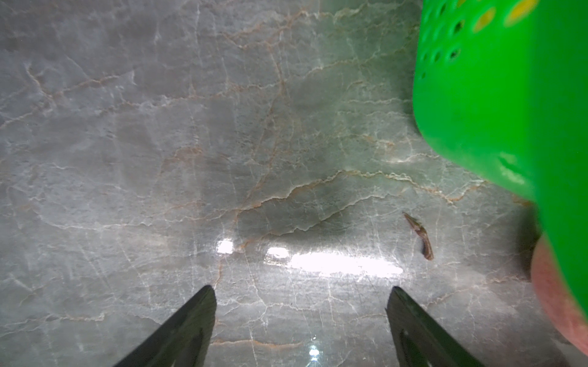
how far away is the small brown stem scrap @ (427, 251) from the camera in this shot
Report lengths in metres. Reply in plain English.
0.126m from the camera.
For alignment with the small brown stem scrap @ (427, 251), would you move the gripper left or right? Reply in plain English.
That's right.
